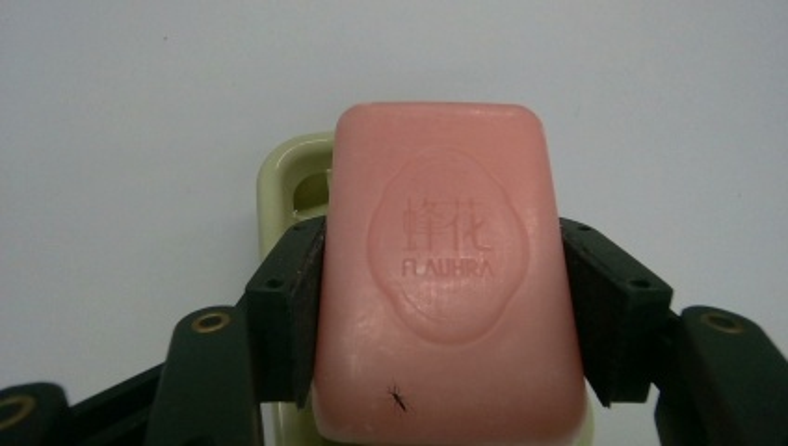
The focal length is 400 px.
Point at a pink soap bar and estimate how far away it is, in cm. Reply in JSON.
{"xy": [450, 368], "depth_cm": 7.3}
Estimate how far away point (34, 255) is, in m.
0.156
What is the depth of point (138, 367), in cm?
14.0
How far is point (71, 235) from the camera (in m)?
0.160
